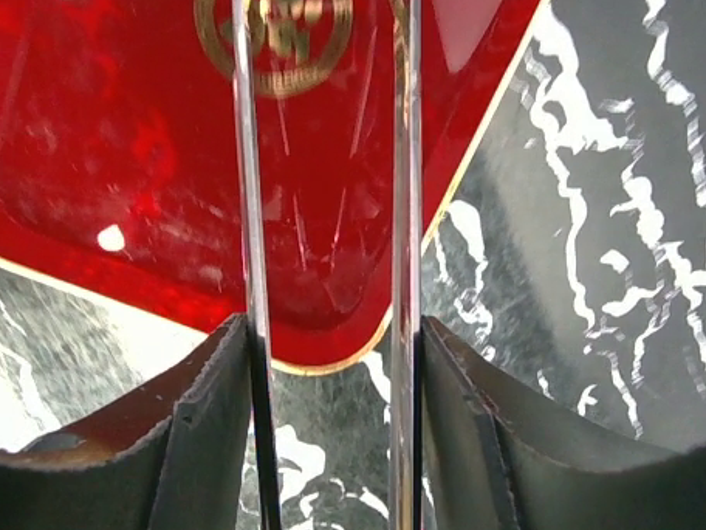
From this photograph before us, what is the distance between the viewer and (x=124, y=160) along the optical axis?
22.5 cm

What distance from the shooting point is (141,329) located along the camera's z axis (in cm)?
25.1

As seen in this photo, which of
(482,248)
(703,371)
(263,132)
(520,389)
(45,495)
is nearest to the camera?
(45,495)

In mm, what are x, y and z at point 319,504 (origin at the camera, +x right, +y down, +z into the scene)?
(-16, 113, 287)

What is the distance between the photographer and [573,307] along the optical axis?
25.9cm

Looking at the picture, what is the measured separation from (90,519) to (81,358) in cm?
22.1

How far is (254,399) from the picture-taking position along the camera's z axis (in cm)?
13.9

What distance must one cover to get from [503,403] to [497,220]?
0.529 feet

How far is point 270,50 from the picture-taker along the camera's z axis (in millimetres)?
214

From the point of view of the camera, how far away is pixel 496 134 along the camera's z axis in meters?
0.231

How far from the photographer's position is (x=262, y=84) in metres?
0.217

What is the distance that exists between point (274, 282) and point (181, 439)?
163 millimetres

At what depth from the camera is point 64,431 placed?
0.082 metres

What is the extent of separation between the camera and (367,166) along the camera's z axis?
0.231 meters

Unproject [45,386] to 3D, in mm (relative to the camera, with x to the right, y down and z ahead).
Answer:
(-132, 52, 257)

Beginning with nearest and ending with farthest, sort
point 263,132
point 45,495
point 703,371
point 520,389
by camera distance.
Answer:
point 45,495, point 520,389, point 263,132, point 703,371

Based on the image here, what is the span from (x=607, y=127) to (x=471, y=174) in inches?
2.16

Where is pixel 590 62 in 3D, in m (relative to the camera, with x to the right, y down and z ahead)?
(0.088, -0.075, 0.224)

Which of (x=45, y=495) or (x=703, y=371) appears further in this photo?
(x=703, y=371)

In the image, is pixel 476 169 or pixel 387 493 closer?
pixel 476 169

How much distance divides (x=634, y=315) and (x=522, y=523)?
0.223 metres

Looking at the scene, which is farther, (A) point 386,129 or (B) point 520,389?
(A) point 386,129

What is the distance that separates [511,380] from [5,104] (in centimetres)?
20.5
